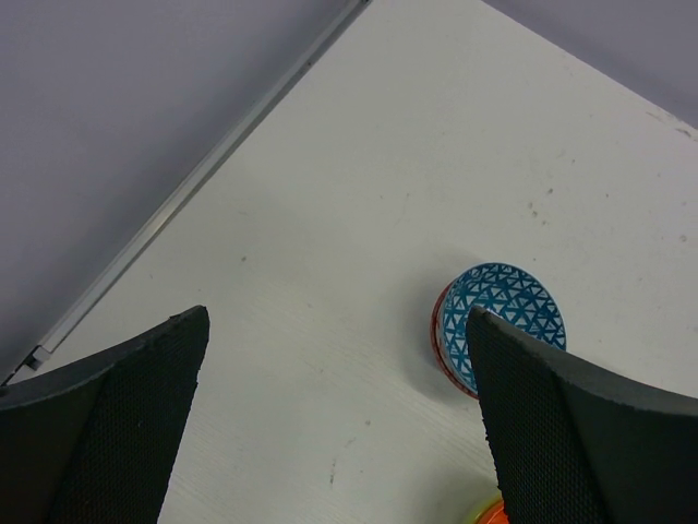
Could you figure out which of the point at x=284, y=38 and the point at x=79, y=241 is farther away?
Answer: The point at x=284, y=38
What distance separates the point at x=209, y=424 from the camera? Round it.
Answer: Around 36 cm
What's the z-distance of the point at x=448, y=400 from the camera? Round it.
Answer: Around 40 cm
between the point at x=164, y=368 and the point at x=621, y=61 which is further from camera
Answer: The point at x=621, y=61
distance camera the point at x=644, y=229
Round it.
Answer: Around 48 cm
